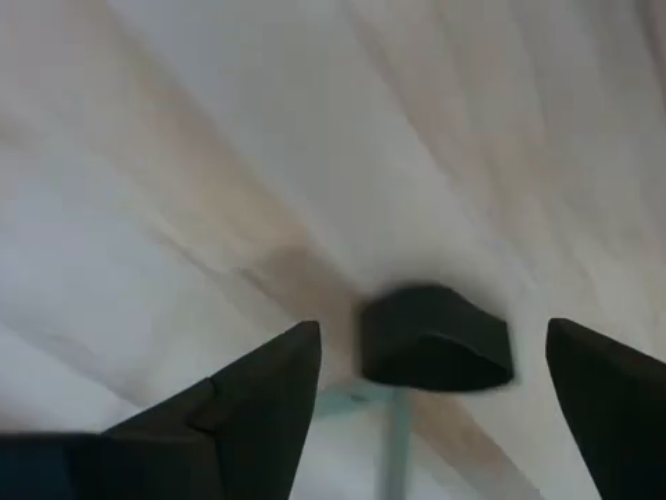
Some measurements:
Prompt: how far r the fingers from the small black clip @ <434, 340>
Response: 29 mm

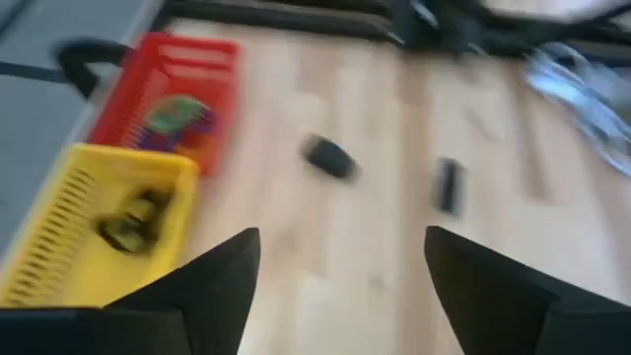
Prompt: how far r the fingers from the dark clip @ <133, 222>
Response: 257 mm

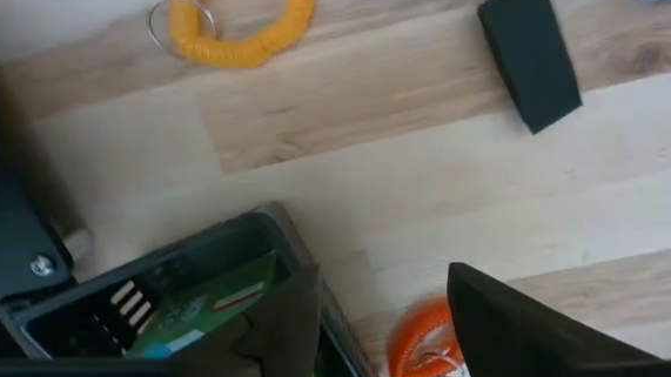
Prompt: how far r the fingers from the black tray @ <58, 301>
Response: 121 mm

